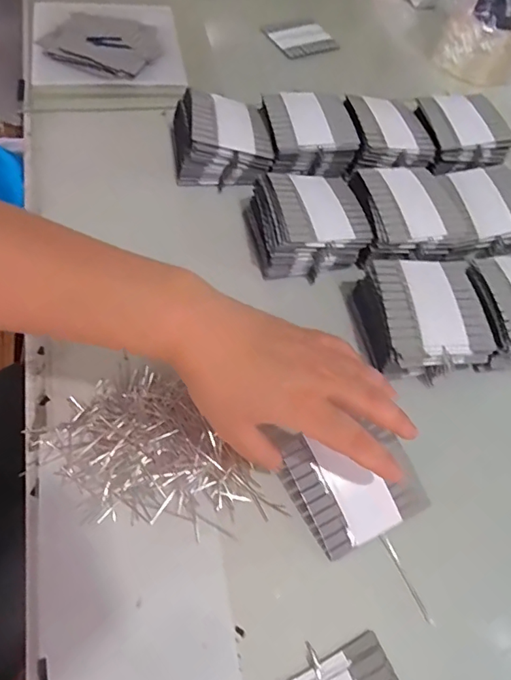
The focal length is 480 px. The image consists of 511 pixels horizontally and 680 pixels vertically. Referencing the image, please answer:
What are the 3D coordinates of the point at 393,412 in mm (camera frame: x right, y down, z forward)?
(86, 45, 301)

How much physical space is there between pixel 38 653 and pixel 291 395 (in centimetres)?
20.2

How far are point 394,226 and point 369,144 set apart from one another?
101 mm

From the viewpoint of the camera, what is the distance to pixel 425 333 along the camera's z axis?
35.5 cm

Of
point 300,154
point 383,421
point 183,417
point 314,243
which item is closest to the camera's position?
point 383,421

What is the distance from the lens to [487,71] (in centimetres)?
56.1

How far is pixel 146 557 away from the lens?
11.82 inches

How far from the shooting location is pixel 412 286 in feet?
1.216

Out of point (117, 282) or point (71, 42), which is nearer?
point (117, 282)

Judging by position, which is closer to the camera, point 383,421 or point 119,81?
point 383,421

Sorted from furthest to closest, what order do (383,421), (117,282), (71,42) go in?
(71,42) > (383,421) > (117,282)

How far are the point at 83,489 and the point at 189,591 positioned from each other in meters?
0.093

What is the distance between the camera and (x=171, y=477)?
0.321 m

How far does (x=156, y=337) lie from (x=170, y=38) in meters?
0.433

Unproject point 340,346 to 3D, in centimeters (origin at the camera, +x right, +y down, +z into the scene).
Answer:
(5.6, 0.5, 31.9)

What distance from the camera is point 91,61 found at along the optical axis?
499 mm

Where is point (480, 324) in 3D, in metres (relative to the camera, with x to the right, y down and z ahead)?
(0.169, -0.012, 0.362)

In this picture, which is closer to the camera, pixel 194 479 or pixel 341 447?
pixel 341 447

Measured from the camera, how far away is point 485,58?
54.1cm

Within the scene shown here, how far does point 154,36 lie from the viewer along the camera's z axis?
1.747 feet

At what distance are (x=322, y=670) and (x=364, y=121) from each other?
0.437m

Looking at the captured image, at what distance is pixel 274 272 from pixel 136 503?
0.214 meters

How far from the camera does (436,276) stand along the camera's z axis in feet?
1.238
